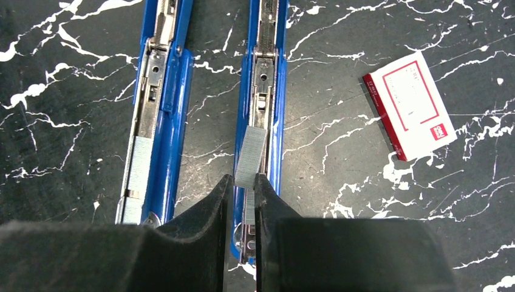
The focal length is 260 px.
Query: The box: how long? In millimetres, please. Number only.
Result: 68
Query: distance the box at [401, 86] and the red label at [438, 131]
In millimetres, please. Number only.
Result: 41
